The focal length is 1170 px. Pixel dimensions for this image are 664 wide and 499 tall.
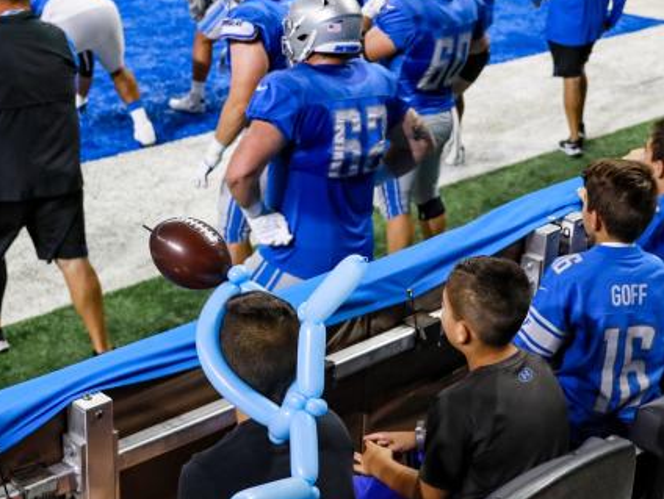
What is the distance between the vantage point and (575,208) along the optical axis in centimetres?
419

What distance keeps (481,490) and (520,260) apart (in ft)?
3.95

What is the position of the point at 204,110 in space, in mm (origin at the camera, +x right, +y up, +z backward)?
(-1057, 1154, -9588)

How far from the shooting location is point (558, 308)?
11.7 ft

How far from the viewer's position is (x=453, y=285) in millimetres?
3113

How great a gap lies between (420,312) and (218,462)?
4.11ft

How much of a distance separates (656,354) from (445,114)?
342 centimetres

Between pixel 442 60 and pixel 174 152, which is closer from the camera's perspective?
pixel 442 60

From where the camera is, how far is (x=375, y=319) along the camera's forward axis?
3.47 m

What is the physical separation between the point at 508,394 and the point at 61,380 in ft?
3.71

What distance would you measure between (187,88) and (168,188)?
8.16 ft

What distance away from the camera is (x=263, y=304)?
2.46m

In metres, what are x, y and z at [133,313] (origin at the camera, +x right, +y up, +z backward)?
(-1.09, -0.36, -6.36)

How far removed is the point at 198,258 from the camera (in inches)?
113

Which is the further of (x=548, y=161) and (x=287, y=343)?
(x=548, y=161)

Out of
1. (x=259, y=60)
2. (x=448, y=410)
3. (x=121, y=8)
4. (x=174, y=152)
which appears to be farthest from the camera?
(x=121, y=8)

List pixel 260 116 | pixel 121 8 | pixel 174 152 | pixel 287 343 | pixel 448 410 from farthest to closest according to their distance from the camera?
pixel 121 8
pixel 174 152
pixel 260 116
pixel 448 410
pixel 287 343

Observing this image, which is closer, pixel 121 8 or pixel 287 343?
pixel 287 343

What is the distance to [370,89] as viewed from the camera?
15.8 feet

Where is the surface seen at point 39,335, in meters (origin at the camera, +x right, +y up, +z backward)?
(-1.54, -0.46, -6.05)

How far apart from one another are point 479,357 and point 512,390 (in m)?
0.14

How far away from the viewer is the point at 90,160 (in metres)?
8.41

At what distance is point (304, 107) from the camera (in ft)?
15.4
